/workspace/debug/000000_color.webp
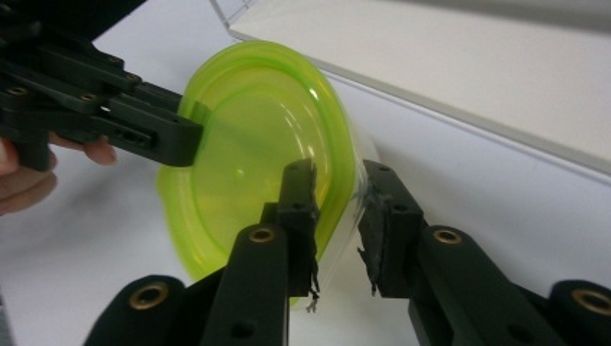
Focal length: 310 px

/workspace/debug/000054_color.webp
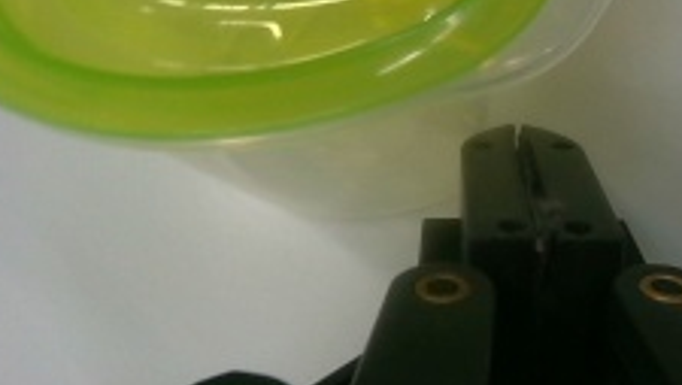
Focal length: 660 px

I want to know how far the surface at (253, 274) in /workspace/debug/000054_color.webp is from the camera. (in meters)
0.131 m
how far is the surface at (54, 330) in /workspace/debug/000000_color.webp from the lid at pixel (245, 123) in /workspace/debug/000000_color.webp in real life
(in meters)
0.186 m
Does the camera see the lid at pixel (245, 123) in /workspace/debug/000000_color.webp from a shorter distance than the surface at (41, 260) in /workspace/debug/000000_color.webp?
yes
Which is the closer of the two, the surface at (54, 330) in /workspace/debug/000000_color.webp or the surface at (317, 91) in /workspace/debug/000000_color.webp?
the surface at (317, 91) in /workspace/debug/000000_color.webp
